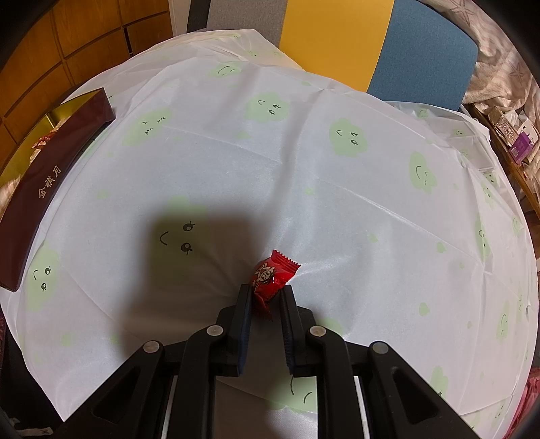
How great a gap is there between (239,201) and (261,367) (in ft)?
0.364

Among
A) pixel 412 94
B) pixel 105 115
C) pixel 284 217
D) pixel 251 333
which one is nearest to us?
pixel 251 333

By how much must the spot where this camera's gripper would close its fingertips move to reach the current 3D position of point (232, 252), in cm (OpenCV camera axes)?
(-2.2, -2.6, 0.2)

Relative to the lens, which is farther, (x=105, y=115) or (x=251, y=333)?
(x=105, y=115)

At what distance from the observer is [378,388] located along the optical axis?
4.7 centimetres

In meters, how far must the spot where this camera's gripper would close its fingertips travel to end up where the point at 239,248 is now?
0.034

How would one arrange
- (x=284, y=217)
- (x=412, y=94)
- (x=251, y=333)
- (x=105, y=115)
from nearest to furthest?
(x=251, y=333) → (x=284, y=217) → (x=105, y=115) → (x=412, y=94)

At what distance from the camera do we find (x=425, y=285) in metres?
0.127

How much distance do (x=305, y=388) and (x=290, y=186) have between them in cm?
14.0

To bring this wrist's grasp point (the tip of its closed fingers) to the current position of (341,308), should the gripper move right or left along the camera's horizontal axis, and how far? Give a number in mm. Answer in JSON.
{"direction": "right", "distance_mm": 47}

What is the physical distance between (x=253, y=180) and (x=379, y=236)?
106mm

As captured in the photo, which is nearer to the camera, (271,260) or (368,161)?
(271,260)

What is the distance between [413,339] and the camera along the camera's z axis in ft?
0.358

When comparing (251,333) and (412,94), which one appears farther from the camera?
(412,94)

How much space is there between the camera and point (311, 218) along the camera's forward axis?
14.5cm

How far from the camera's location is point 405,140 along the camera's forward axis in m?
0.200

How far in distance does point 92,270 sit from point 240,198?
0.129 m

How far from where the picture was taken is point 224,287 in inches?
4.79

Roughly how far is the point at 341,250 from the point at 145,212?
145 mm

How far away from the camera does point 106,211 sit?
136 mm

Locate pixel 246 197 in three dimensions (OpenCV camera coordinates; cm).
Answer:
(-1.3, -2.8, 14.9)

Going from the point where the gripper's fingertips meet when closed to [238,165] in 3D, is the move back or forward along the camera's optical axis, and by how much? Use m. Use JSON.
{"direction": "forward", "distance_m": 0.031}

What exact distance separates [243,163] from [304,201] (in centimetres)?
5.8

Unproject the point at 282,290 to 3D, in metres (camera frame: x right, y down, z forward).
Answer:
(0.010, 0.030, 0.113)

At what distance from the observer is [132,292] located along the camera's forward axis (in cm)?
11.4

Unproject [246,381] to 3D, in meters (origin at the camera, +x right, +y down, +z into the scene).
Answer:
(-0.011, 0.084, 0.098)

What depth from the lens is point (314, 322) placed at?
88mm
